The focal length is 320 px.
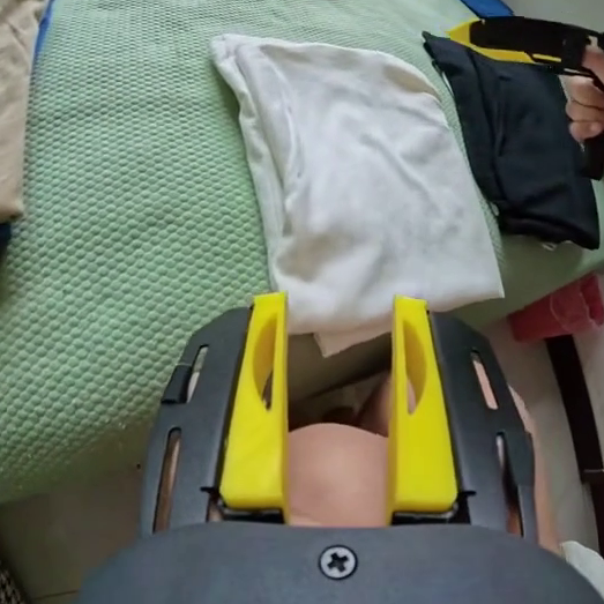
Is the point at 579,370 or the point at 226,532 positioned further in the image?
the point at 579,370

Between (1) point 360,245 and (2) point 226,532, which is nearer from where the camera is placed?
(2) point 226,532

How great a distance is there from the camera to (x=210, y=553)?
47 mm

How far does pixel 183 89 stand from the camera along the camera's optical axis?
0.295 metres

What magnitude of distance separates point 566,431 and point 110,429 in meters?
1.743

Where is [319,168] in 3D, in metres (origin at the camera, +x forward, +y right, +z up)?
(0.277, 0.013, 0.119)

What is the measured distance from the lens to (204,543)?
0.159 ft

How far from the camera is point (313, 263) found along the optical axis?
0.269m

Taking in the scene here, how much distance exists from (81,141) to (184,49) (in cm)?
16.8

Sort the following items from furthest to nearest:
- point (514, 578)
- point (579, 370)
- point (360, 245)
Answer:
point (579, 370) → point (360, 245) → point (514, 578)

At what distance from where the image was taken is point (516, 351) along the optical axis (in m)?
1.110

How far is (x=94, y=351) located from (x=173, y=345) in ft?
0.207

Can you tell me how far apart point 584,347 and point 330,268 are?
1486 mm

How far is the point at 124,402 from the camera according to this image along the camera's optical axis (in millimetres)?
229

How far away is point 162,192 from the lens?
0.263 meters

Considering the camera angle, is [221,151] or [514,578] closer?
[514,578]

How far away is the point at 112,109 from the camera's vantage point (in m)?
0.264

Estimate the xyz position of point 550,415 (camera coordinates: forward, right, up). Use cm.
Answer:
(110.7, 108.1, -49.5)

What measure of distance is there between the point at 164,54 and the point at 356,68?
0.217 metres

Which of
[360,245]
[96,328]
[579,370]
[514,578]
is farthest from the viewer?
[579,370]

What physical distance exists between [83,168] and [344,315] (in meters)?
0.266

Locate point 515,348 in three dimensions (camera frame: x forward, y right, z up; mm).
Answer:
(1111, 849, -179)

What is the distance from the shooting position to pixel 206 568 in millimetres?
45
